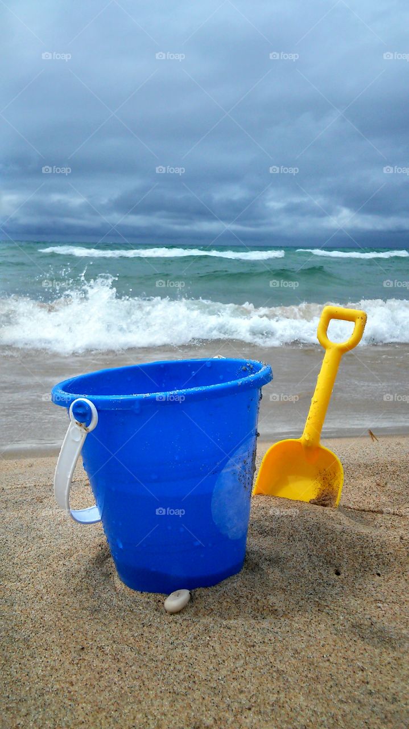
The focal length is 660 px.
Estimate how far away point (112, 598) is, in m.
0.578
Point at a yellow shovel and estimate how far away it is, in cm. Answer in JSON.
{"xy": [307, 452], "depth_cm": 76.1}
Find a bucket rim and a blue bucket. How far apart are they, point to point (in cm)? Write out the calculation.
Bucket rim: pixel (153, 396), depth ≈ 51.5 cm
Blue bucket: pixel (165, 465), depth ≈ 53.4 cm
Gap across the image ≈ 5.7 cm
Depth gap = 53.4 - 51.5 = 1.9 cm
Straight-line distance = sqrt(gap across the image^2 + depth gap^2) = sqrt(5.7^2 + 1.9^2) = 6.0 cm
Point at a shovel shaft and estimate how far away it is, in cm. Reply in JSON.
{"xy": [330, 367], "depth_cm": 73.2}
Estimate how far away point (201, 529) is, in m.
0.558
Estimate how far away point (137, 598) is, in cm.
57.4
